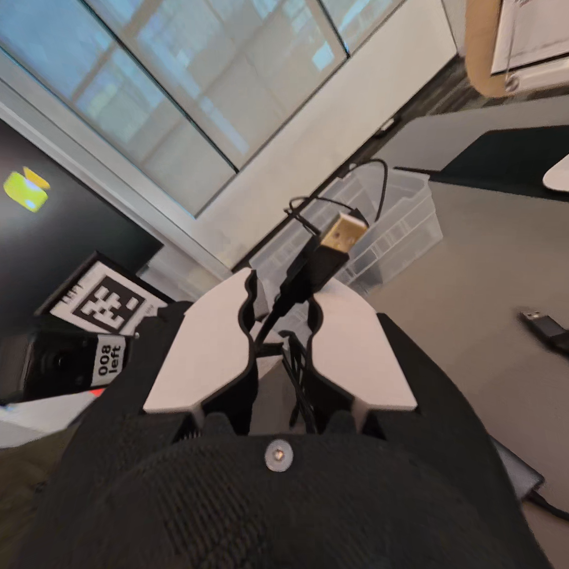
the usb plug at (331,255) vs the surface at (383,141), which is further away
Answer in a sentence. The more distant is the surface at (383,141).
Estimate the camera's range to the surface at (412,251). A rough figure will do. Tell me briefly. Maybe 1ft.
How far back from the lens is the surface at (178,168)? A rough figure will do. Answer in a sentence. I'd say 8ft.
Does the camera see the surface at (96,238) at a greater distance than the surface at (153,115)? Nope
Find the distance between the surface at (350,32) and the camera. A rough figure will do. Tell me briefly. 8ft from the camera.
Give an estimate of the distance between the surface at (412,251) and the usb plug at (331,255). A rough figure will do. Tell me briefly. Estimated: 1ft.
